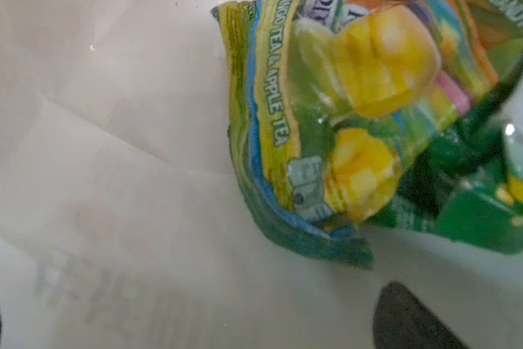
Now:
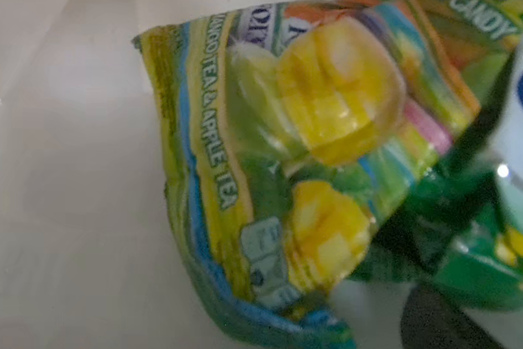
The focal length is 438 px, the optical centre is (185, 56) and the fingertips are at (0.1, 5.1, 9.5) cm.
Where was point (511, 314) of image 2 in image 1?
[511, 257]
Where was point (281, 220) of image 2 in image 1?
[323, 158]
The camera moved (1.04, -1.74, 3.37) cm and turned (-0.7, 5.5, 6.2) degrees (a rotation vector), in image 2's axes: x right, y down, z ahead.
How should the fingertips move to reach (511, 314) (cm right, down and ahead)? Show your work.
In image 1: (511, 257)
Lens distortion: small
Without the rotation = (511, 257) rotated by (0.7, -5.5, -6.2) degrees = (466, 206)
Shift in y = 206 - 314 = -108 px
Pixels from centre = 206 - 56 = 150 px
Depth = (focal length * move down - pixels from centre * move ahead) / shift = (438 * (-1.74) - 150 * 3.37) / (-108) = (-762.12 - 505.5) / (-108) = -1267.62 / (-108) = 11.7 cm
Right of the camera: about 8.7 cm
Down from the camera: about 6.4 cm
Offset = (right, down, depth) - fingertips = (8.7, 6.4, 11.7) - (0.1, 5.1, 9.5) = (8.6, 1.3, 2.2) cm
Would closing now pinch that exact spot? no
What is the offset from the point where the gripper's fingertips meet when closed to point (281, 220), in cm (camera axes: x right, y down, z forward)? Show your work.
In image 1: (323, 158)
Lens distortion: small
Without the rotation = (323, 158) rotated by (0.7, -5.5, -6.2) degrees = (287, 137)
Shift in y = 137 - 220 = -83 px
Pixels from centre = 137 - 56 = 81 px
Depth = (focal length * move down - pixels from centre * move ahead) / shift = (438 * (-1.74) - 81 * 3.37) / (-83) = (-762.12 - 272.97) / (-83) = -1035.09 / (-83) = 12.5 cm
Right of the camera: about 2.7 cm
Down from the camera: about 4.4 cm
Offset = (right, down, depth) - fingertips = (2.7, 4.4, 12.5) - (0.1, 5.1, 9.5) = (2.6, -0.7, 3.0) cm
Would closing now pinch that exact spot? no
